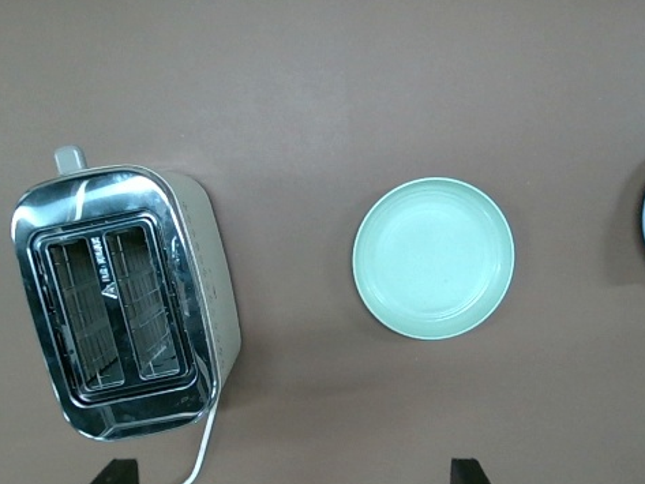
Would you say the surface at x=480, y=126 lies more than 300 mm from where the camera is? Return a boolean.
True
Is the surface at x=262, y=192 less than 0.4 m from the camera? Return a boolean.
False
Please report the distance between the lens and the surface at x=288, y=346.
66.8 cm
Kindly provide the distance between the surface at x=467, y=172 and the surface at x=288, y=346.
31.2 cm
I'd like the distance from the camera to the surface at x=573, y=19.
64.1 cm
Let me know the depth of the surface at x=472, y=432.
68.4 cm
